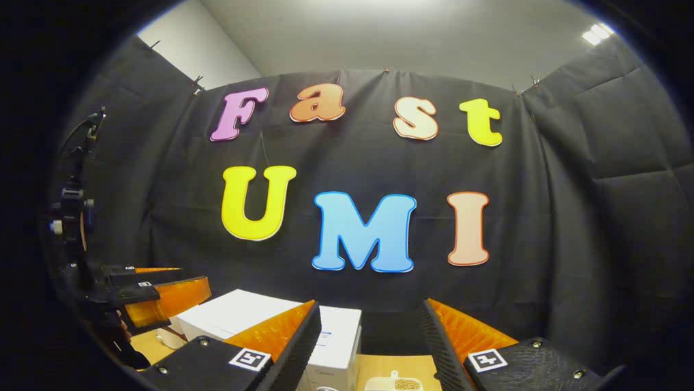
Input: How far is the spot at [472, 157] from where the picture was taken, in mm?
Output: 710
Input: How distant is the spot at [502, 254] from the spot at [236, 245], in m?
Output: 1.008
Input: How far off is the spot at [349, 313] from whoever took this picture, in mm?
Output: 508
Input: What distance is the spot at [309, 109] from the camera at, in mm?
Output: 820
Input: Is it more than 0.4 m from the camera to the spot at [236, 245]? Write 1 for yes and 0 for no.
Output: 1
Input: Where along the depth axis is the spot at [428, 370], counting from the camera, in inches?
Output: 16.6
